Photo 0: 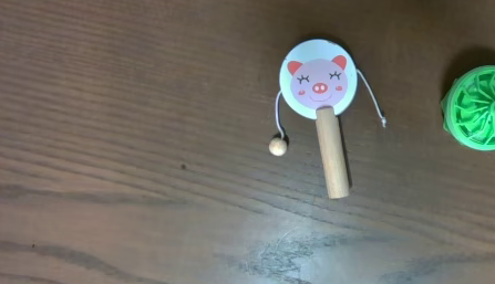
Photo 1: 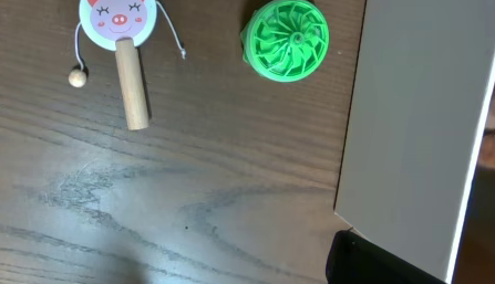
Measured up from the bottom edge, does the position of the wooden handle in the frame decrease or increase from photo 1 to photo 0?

decrease

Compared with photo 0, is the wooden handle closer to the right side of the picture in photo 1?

no

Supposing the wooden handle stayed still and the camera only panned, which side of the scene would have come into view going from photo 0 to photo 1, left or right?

right

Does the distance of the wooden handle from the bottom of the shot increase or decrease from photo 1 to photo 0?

decrease

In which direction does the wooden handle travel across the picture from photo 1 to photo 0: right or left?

right

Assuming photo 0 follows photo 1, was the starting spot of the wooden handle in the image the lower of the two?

no

